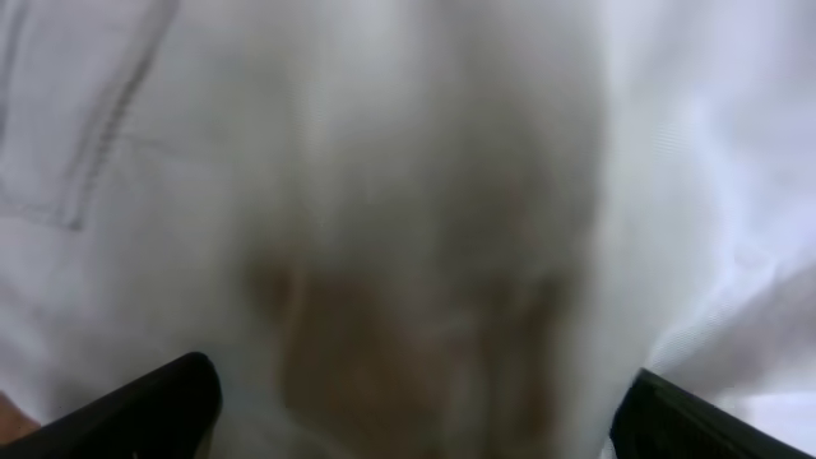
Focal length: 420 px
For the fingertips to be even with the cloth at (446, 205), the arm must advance 0.6 inches.
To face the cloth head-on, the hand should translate 0.4 inches to the right and 1.4 inches up.
